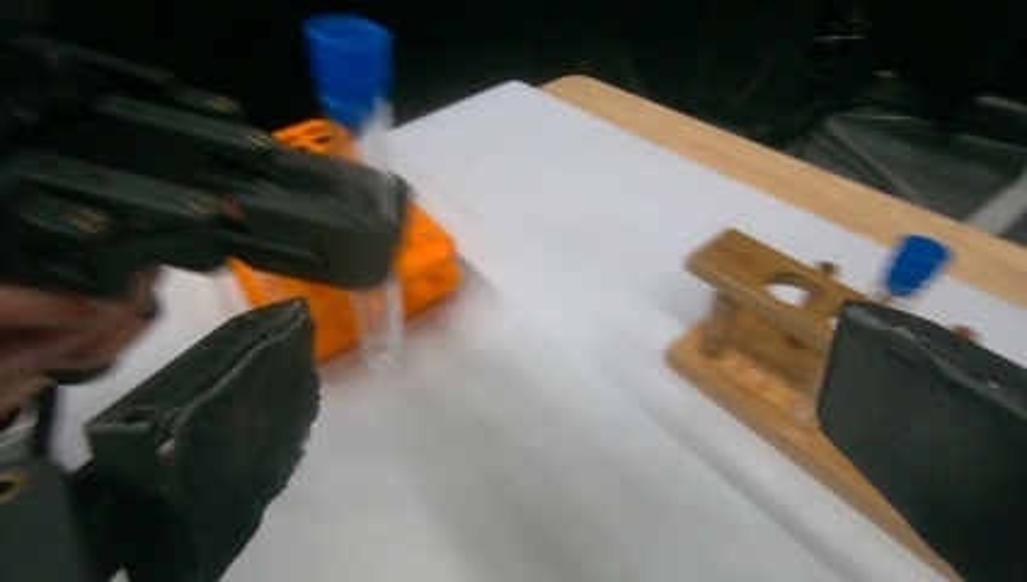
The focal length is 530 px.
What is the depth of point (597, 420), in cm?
29.0
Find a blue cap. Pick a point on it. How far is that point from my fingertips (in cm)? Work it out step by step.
Where the fingertips would meet: pixel (554, 321), depth ≈ 11.2 cm
Blue cap: pixel (921, 253), depth ≈ 18.6 cm
Ahead = object depth − fingertip depth = 18.6 − 11.2 = 7.4 cm
Right of the fingertips ≈ 13.7 cm
Down from the fingertips ≈ -2.0 cm
Straight-line distance = √(ahead² + right² + down²) = √(7.4² + 13.7² + (-2.0)²) = 15.7 cm
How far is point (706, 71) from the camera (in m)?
1.479
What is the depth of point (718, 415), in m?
0.286
